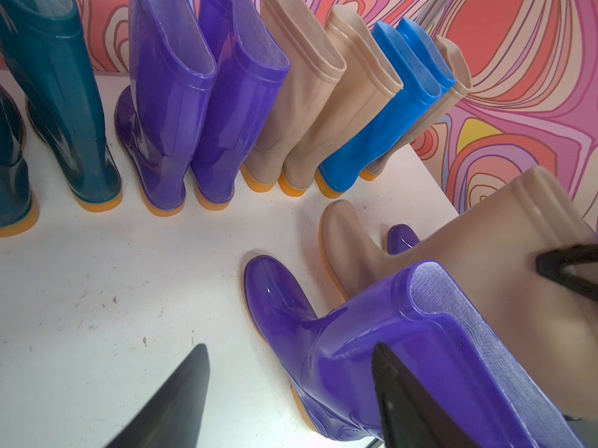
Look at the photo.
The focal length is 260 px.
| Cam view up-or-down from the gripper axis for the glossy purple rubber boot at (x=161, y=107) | Up. |
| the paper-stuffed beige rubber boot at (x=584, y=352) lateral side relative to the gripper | Right. |
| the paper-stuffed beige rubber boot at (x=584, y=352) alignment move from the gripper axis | Right: 237 millimetres and down: 101 millimetres. |
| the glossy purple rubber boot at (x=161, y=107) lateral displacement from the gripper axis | Left: 114 millimetres. |
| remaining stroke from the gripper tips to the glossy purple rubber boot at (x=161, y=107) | 183 millimetres. |
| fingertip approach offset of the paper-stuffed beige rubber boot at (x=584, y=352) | 76 millimetres. |
